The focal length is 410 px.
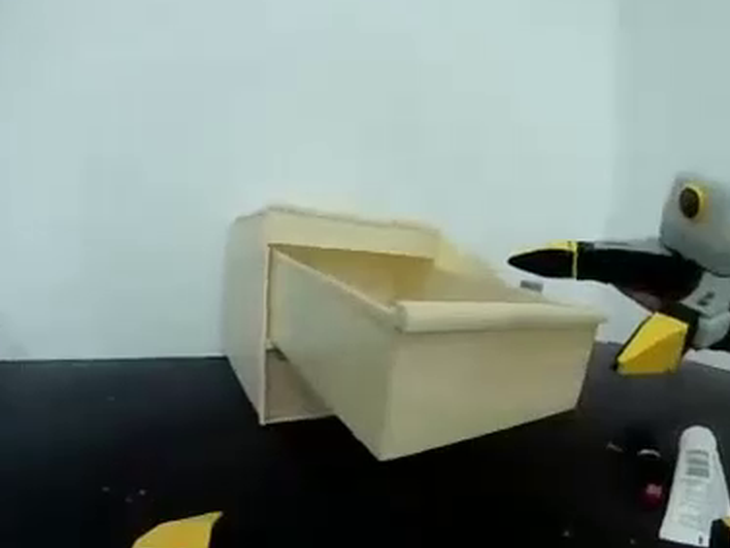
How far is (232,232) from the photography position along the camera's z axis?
1.331 feet

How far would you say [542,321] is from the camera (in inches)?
6.14

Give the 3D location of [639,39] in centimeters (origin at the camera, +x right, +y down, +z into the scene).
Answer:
(56.2, -56.9, 66.8)

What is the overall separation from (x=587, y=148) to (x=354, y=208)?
50.1 centimetres

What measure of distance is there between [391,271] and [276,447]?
149mm

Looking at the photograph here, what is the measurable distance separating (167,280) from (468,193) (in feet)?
1.388

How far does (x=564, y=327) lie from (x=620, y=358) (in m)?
0.036

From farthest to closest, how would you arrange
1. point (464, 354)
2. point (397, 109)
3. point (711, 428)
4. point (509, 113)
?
point (509, 113) > point (397, 109) > point (711, 428) > point (464, 354)

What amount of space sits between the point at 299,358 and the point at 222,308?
0.895 ft

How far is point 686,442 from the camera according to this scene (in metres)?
0.185

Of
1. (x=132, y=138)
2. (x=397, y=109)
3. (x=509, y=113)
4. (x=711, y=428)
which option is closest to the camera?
(x=711, y=428)

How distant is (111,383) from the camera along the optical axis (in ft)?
1.050

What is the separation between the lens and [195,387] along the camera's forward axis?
1.107ft

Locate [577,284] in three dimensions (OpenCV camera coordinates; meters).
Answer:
(0.409, 0.012, 0.725)

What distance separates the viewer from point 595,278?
27.8cm

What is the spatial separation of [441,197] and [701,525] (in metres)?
0.507

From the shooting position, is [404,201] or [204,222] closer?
[204,222]

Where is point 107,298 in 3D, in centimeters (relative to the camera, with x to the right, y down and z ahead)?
(-29.0, 1.3, 39.3)

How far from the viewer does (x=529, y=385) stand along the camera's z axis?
16.6cm

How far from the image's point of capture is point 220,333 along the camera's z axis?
45.4 cm

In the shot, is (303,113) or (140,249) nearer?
(140,249)

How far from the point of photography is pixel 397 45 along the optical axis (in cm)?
51.7

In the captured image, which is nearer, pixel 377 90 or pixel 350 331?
pixel 350 331
